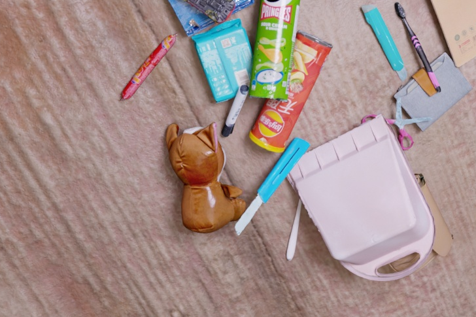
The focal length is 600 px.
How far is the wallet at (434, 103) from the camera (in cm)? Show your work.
Edge pixels: (403, 123), (463, 75)
Physical size parallel to the image plane ≈ 14.7 cm
Size in pixels = sqrt((463 - 403)^2 + (123 - 75)^2) = 77 px
Distance = focal length * physical size / size in pixels = 600 * 14.7 / 77 = 114.5 cm
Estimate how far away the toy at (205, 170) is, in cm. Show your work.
Edge pixels: (196, 126), (218, 229)
Physical size parallel to the image plane ≈ 18.8 cm
Size in pixels = sqrt((218 - 196)^2 + (229 - 126)^2) = 105 px
Distance = focal length * physical size / size in pixels = 600 * 18.8 / 105 = 107.4 cm
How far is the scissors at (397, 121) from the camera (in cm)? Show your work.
Edge pixels: (366, 115), (413, 146)
Physical size parallel to the image plane ≈ 10.7 cm
Size in pixels = sqrt((413 - 366)^2 + (146 - 115)^2) = 56 px
Distance = focal length * physical size / size in pixels = 600 * 10.7 / 56 = 114.6 cm
